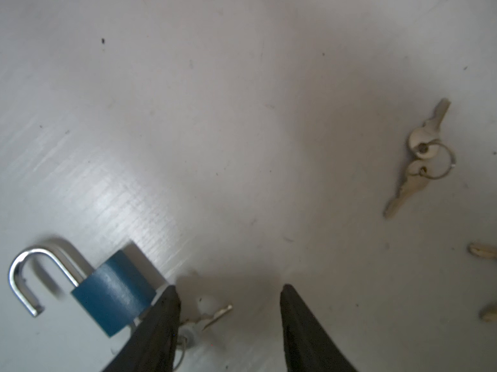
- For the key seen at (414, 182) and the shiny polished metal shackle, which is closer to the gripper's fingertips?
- the shiny polished metal shackle
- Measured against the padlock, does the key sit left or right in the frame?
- right
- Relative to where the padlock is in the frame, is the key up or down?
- up
